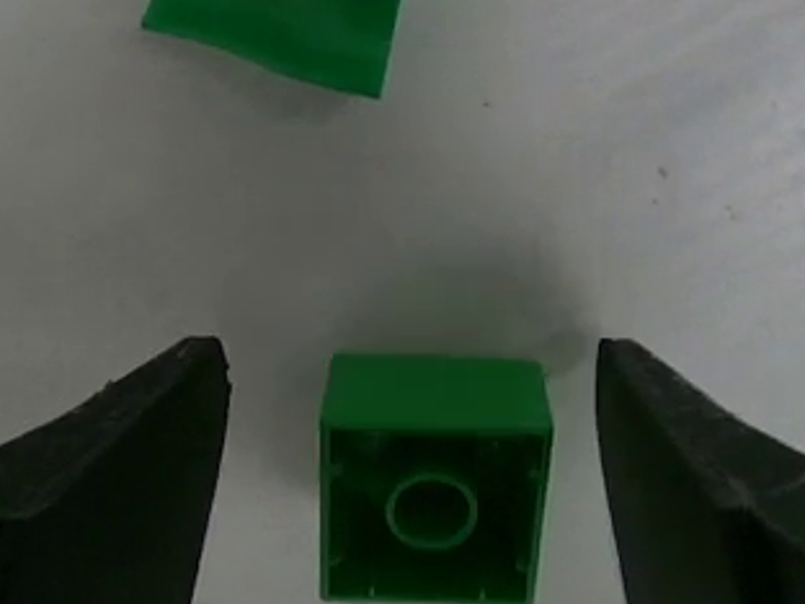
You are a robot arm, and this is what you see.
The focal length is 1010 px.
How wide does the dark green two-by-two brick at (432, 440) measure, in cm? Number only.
3.1
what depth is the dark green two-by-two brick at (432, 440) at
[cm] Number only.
14.5
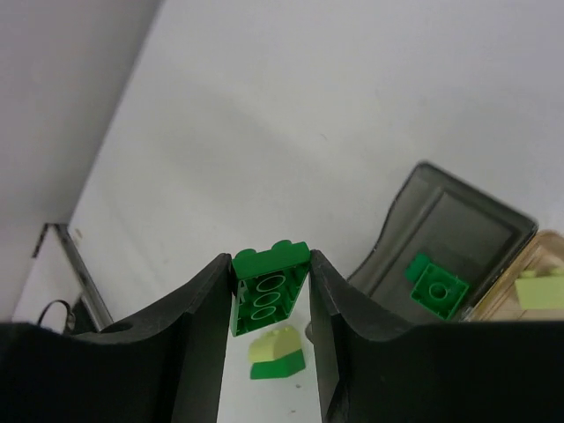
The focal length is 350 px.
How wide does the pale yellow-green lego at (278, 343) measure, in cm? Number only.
2.9
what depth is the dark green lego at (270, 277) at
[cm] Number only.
14.1
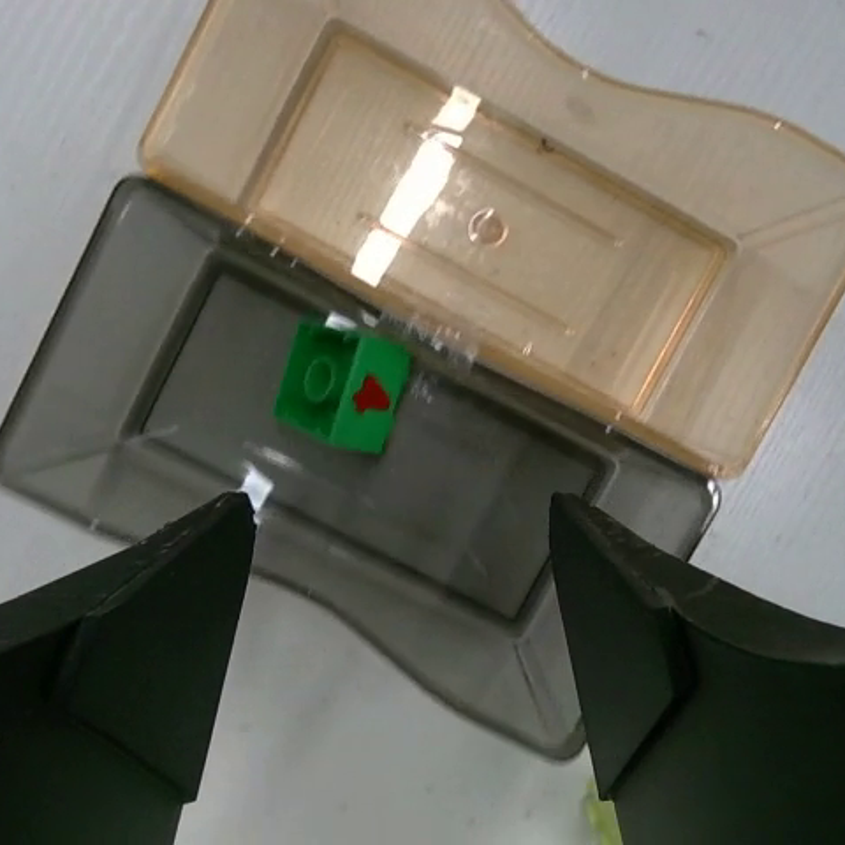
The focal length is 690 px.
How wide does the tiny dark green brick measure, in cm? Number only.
3.5
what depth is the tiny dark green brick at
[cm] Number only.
20.0
